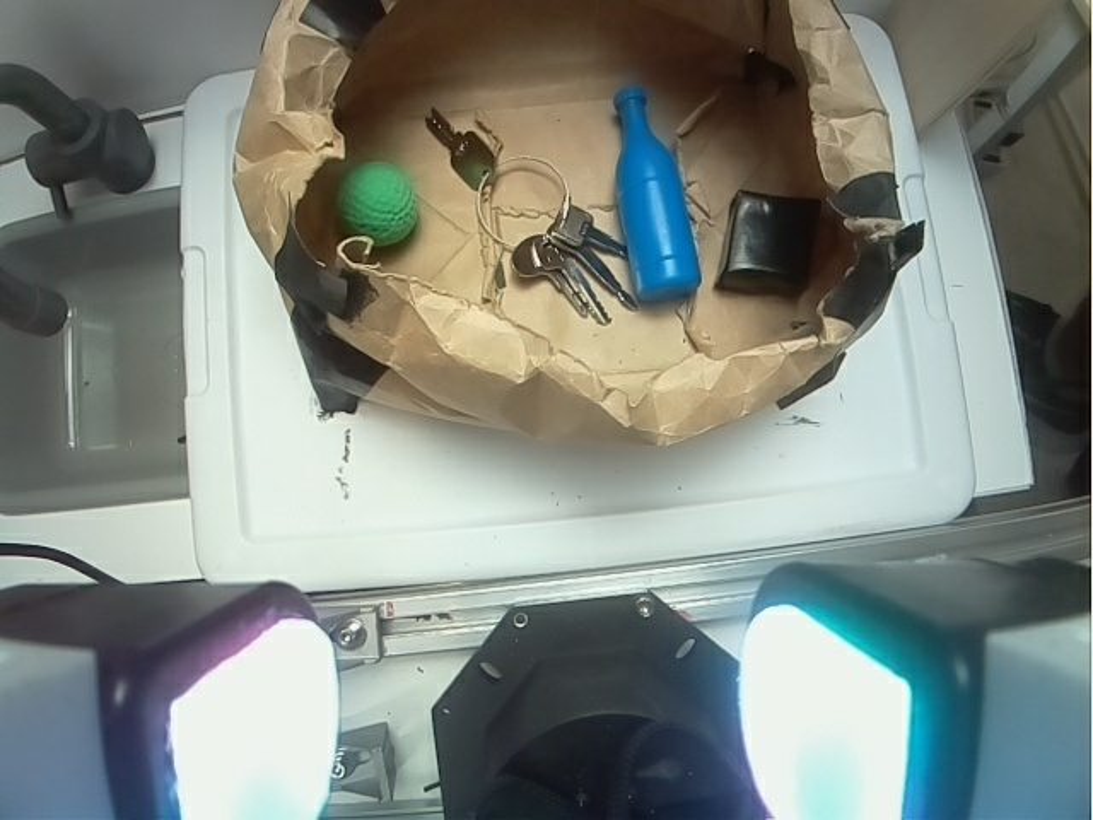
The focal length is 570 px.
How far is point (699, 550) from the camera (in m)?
0.285
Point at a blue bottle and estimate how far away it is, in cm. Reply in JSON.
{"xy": [653, 202], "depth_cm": 28.0}
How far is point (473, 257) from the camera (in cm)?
30.5
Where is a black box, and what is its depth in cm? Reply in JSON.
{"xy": [769, 243], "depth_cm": 27.9}
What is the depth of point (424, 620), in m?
0.286
